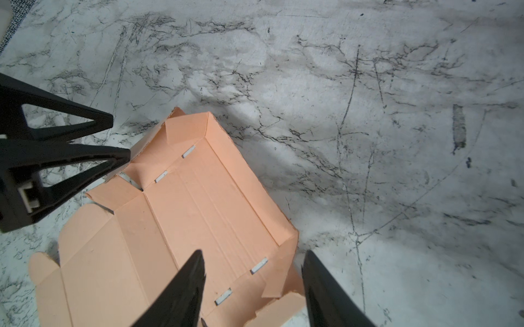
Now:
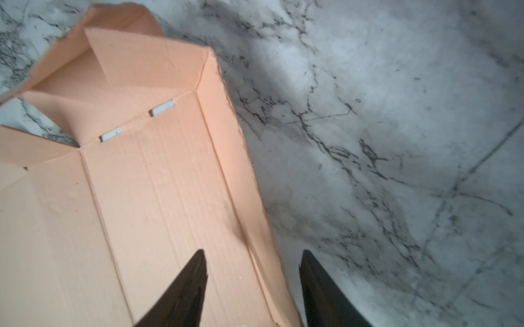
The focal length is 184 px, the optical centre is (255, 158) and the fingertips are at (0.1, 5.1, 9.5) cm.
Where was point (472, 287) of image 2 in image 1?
[370, 176]
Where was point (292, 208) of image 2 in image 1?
[268, 174]
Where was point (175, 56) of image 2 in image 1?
[195, 120]
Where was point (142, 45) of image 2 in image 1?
[182, 118]
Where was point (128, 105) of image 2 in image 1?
[171, 156]
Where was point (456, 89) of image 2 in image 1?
[320, 94]
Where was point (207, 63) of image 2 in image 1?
[209, 119]
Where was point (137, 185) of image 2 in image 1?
[181, 197]
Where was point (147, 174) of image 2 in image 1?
[185, 189]
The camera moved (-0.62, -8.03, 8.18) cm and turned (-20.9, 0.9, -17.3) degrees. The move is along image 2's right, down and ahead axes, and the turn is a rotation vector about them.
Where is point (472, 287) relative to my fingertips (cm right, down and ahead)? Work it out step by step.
Match in image 1: (370, 176)
Lens distortion: small
With the camera's turn undone = (370, 176) rotated by (20.9, -0.9, 17.3) degrees = (365, 142)
Parallax in y = 142 − 287 = -145 px
Pixels from centre = 142 − 158 = -16 px
Depth = (focal length × move down − pixels from centre × move ahead) / parallax = (184 × (-8.03) − (-16) × 8.18) / (-145) = (-1477.52 − (-130.88)) / (-145) = -1346.64 / (-145) = 9.3 cm
Right of the camera ≈ 11.0 cm
Down from the camera ≈ 6.1 cm
From the fingertips = (right, down, depth) − fingertips = (11.0, 6.1, 9.3) − (0.1, 5.1, 9.5) = (10.9, 1.0, -0.2) cm
Between the fingers? no
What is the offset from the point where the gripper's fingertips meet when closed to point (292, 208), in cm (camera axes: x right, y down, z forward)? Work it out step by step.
Match in image 1: (268, 174)
Lens distortion: small
With the camera's turn undone = (268, 174) rotated by (20.9, -0.9, 17.3) degrees = (270, 109)
Parallax in y = 109 − 208 = -99 px
Pixels from centre = 109 − 158 = -49 px
Depth = (focal length × move down − pixels from centre × move ahead) / parallax = (184 × (-8.03) − (-49) × 8.18) / (-99) = (-1477.52 − (-400.82)) / (-99) = -1076.7 / (-99) = 10.9 cm
Right of the camera ≈ 2.2 cm
Down from the camera ≈ 2.7 cm
From the fingertips = (right, down, depth) − fingertips = (2.2, 2.7, 10.9) − (0.1, 5.1, 9.5) = (2.1, -2.4, 1.4) cm
Between the fingers? no
